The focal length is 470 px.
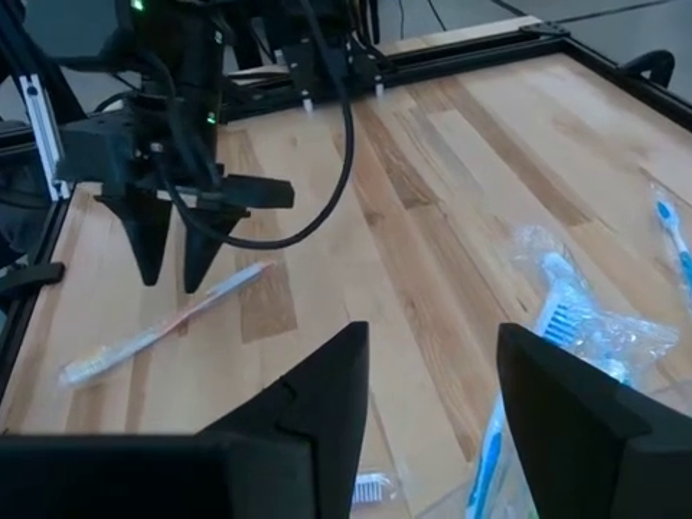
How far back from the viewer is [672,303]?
1.154 feet

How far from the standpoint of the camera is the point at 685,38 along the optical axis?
2683mm

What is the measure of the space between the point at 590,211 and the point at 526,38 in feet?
1.423

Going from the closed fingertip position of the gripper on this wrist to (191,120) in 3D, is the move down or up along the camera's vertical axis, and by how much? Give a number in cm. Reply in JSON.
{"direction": "up", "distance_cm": 11.8}

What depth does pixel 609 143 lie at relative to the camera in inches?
20.58

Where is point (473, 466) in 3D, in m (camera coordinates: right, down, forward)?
(0.081, 0.131, 0.289)

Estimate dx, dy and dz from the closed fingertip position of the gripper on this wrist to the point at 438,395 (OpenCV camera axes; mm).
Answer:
(46, 78, 221)

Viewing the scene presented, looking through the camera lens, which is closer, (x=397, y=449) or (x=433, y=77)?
(x=397, y=449)

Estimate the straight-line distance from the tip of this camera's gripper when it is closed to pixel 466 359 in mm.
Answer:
254

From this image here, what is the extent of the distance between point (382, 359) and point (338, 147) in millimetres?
322

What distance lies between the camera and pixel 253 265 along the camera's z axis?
0.451 m

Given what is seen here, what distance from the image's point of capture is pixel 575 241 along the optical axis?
417mm

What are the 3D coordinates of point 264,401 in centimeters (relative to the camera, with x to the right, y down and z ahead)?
(-1.2, 2.1, 6.9)

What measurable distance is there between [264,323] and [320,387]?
13.26 inches

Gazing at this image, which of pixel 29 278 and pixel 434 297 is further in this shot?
pixel 29 278

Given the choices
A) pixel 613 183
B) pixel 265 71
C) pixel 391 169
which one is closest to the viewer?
pixel 613 183

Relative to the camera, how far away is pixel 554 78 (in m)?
0.658

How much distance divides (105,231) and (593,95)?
0.630 m

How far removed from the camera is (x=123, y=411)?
360 millimetres

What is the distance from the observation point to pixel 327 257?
45.1cm

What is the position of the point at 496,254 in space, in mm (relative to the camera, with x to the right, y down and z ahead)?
(138, -5, 419)

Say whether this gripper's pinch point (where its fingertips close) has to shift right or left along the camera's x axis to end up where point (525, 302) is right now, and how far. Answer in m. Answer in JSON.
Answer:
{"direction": "right", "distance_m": 0.128}

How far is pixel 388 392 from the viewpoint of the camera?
33.7 cm

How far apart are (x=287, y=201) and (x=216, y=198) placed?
5.0 cm

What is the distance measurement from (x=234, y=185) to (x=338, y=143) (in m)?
0.286

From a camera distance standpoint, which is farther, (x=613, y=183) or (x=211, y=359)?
(x=613, y=183)

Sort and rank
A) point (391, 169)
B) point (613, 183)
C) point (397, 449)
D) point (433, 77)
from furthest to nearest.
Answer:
point (433, 77)
point (391, 169)
point (613, 183)
point (397, 449)
